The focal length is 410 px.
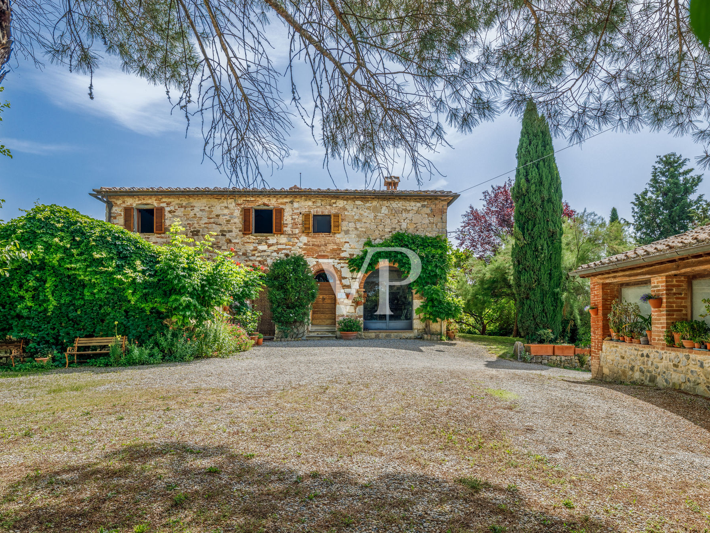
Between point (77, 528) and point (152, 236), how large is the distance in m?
12.8

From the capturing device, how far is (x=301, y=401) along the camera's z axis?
502 cm

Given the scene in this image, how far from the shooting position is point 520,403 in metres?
5.00

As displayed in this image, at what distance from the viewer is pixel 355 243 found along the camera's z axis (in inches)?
552

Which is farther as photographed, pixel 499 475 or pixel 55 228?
pixel 55 228

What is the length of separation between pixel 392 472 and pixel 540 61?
12.0ft

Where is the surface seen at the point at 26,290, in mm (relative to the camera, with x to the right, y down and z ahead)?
(-6330, 463, 7847)

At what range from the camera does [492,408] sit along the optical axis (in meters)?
4.75

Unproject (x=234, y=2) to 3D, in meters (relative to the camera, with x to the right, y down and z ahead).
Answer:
(-0.95, -2.08, 3.22)

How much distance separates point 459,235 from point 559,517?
17953mm

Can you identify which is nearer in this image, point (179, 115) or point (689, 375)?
point (179, 115)

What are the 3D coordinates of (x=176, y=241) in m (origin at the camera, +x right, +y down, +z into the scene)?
(-3.91, -0.54, 8.95)

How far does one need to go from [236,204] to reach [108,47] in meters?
10.3

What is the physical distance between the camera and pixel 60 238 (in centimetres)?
801

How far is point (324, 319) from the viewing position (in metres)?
13.9

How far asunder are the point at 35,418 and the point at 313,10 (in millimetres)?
4860

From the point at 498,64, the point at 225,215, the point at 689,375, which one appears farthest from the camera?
the point at 225,215

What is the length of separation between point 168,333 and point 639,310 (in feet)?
29.4

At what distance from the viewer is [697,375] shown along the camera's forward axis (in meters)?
5.45

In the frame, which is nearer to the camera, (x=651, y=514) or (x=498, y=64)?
(x=651, y=514)

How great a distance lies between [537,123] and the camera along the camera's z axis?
3874 millimetres

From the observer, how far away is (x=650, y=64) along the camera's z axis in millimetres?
3577

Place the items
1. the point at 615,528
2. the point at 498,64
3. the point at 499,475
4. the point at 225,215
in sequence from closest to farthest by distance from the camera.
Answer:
the point at 615,528
the point at 499,475
the point at 498,64
the point at 225,215
